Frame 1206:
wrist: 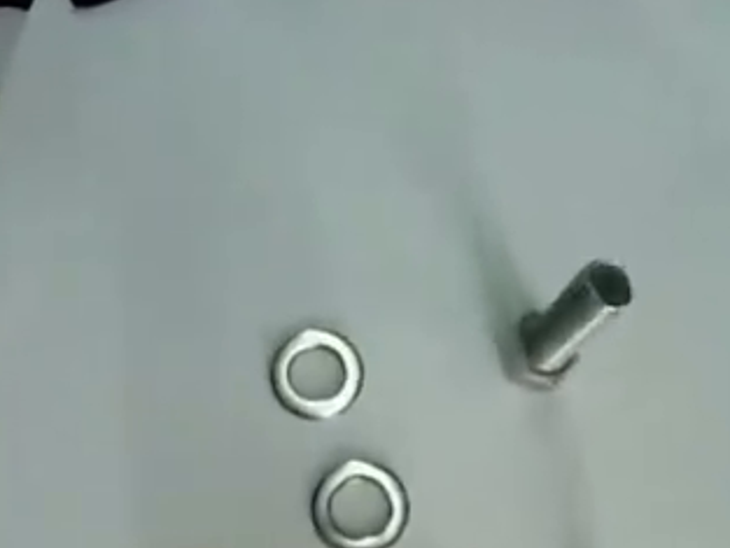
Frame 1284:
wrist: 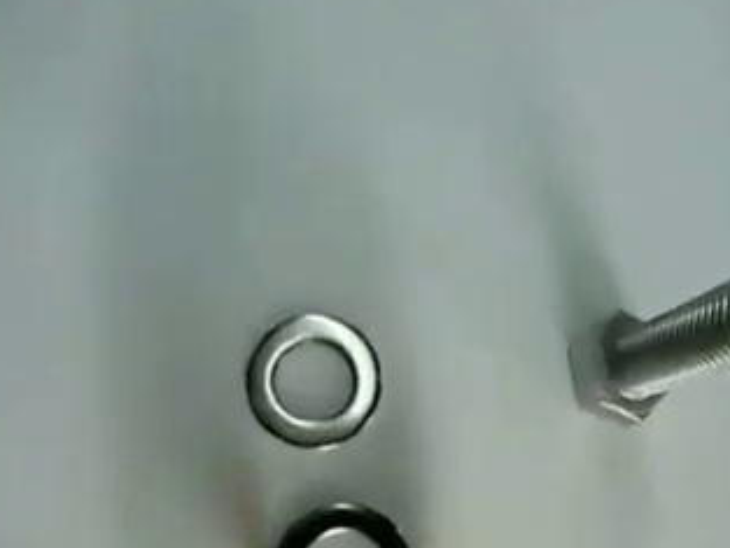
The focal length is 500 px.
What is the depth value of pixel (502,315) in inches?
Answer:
Approx. 5.5 in.
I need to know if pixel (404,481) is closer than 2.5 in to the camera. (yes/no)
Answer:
No.
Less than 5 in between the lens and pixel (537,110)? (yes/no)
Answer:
No.
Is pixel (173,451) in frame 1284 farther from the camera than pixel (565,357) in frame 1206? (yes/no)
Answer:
No.
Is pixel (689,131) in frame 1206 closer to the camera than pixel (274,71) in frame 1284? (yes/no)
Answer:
No.
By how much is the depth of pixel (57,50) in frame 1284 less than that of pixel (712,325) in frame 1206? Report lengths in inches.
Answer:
1.5 in.
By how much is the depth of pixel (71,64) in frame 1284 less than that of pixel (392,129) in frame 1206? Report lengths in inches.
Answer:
3.3 in.
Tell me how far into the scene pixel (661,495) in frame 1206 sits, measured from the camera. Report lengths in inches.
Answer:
Approx. 6.7 in.
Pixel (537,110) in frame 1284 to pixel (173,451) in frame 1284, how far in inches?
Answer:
Approx. 6.5 in.
